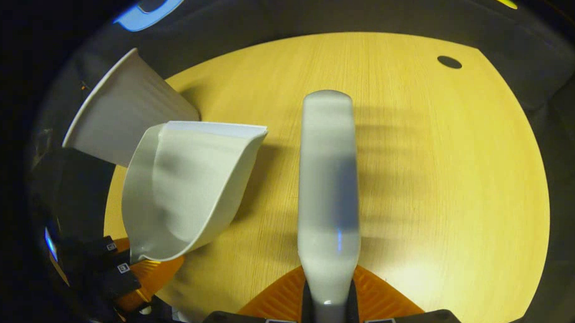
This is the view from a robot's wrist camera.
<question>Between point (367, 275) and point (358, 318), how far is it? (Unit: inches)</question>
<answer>1.8 in</answer>
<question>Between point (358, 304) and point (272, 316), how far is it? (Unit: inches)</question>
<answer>1.8 in</answer>
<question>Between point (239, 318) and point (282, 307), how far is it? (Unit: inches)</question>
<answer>1.0 in</answer>
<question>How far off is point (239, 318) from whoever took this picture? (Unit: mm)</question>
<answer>61 mm</answer>
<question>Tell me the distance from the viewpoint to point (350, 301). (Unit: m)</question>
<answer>0.076 m</answer>
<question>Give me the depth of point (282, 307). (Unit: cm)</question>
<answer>7.6 cm</answer>
